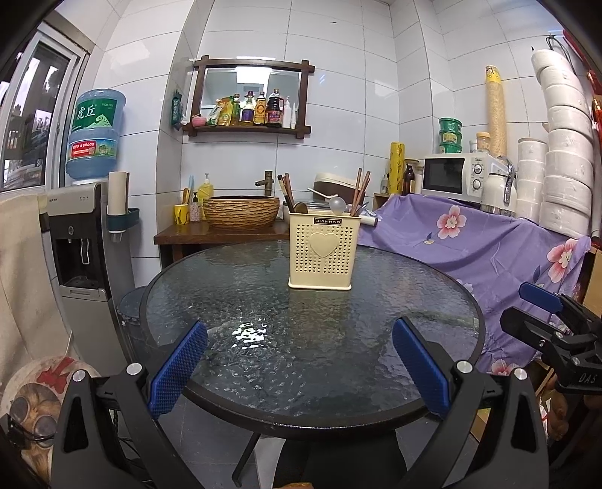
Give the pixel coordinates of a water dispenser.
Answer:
(80, 244)

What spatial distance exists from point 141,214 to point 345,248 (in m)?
0.945

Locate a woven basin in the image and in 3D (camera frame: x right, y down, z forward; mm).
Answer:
(242,211), at (-251, -183, 967)

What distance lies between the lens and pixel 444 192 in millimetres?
1018

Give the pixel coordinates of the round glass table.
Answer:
(263, 300)

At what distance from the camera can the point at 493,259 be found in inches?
24.26

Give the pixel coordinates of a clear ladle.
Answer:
(337, 204)

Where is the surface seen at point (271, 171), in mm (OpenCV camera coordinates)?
(-171, -476, 1276)

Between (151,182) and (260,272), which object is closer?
(260,272)

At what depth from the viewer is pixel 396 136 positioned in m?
1.468

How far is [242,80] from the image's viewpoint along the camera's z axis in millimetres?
1141

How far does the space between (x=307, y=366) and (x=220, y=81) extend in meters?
1.592

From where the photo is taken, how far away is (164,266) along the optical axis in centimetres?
99.2

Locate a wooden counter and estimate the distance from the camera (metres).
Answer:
(210, 231), 0.988 metres

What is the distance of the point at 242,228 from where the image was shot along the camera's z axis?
1013 millimetres

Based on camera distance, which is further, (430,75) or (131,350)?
(430,75)

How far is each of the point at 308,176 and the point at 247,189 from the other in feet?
1.298

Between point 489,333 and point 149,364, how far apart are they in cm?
88.4

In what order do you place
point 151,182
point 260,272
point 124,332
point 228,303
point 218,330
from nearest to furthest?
point 218,330, point 228,303, point 260,272, point 124,332, point 151,182

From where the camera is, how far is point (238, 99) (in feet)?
3.676

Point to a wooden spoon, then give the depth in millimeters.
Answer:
(301, 206), 474 millimeters

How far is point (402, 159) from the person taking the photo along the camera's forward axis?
1.329 metres

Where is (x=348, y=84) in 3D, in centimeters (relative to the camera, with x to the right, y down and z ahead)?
(33.5, -119.2, 128.0)
